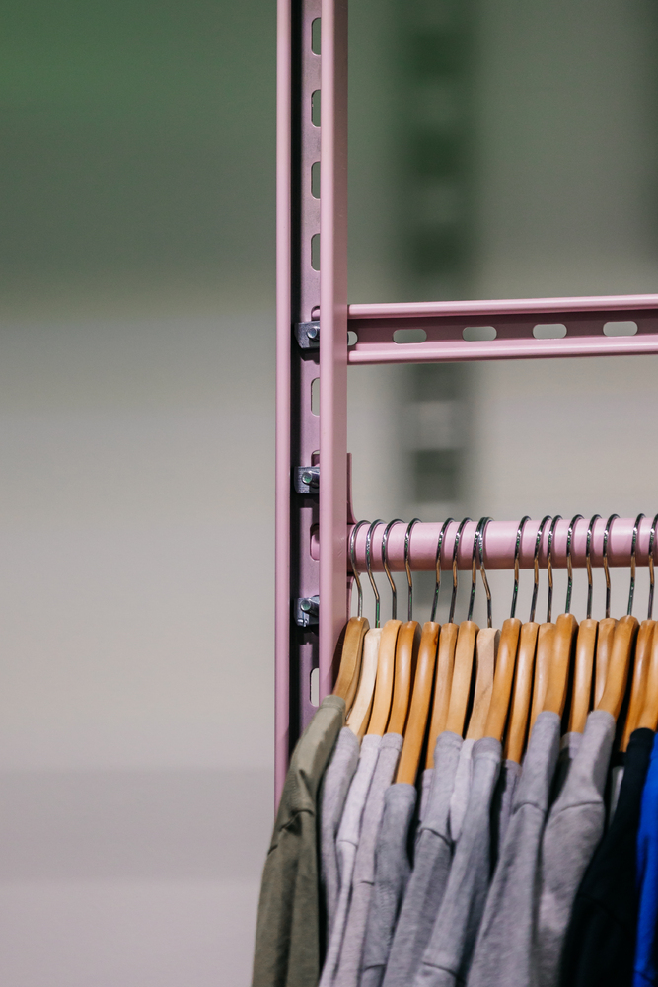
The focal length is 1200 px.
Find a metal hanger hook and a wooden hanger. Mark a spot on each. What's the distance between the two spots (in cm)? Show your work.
Metal hanger hook: pixel (370, 568), depth: about 92.6 cm
Wooden hanger: pixel (419, 706), depth: about 87.9 cm
Offset in the image plane: about 10.4 cm
Depth offset = 92.6 - 87.9 = 4.7 cm
Distance = sqrt(offset in the image plane^2 + depth offset^2) = sqrt(10.4^2 + 4.7^2) = 11.4 cm
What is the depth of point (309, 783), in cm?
79.8
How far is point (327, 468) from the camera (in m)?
0.905
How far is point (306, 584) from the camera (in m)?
0.928
